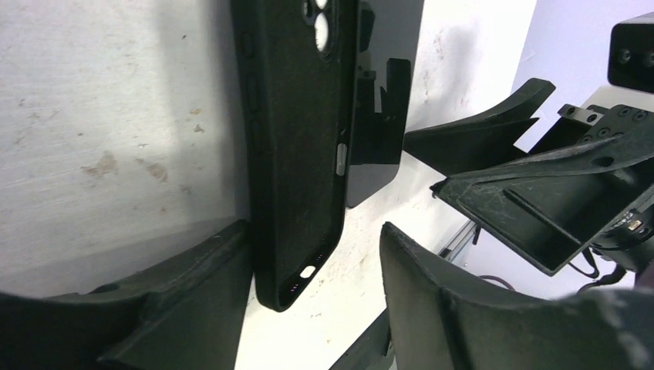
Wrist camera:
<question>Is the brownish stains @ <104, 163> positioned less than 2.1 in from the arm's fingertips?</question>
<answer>No</answer>
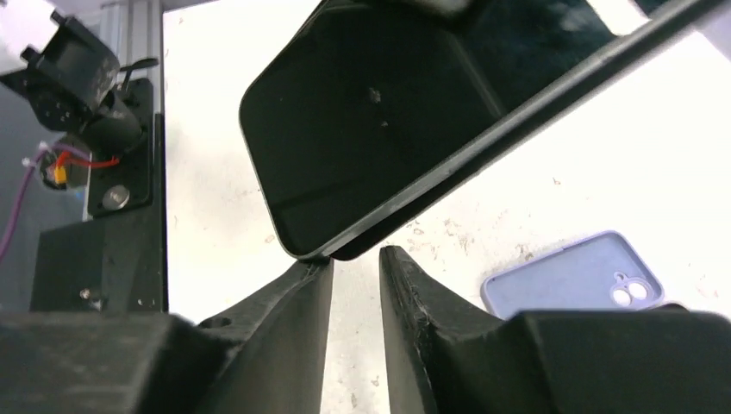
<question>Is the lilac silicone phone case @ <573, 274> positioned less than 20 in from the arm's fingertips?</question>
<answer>Yes</answer>
